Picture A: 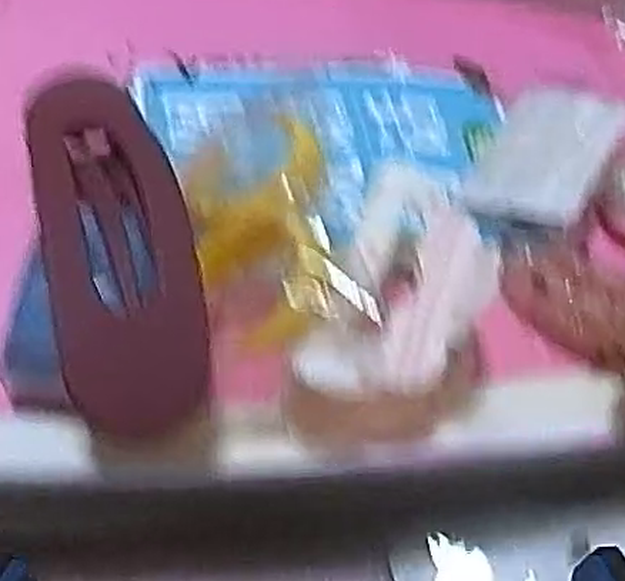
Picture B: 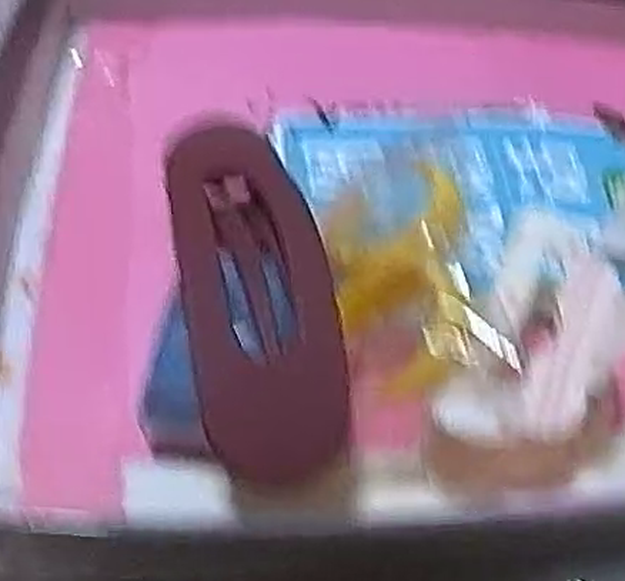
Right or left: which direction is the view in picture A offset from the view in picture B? Right.
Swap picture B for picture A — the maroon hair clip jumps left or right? Left.
